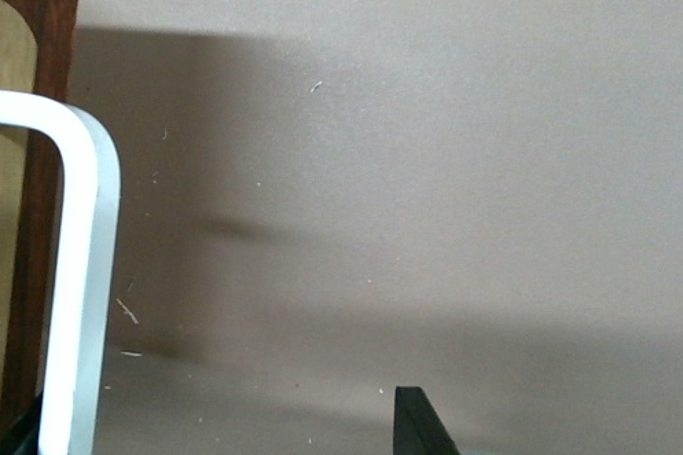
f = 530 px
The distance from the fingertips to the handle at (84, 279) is 8.0 centimeters.
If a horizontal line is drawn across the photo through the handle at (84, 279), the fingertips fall below it.
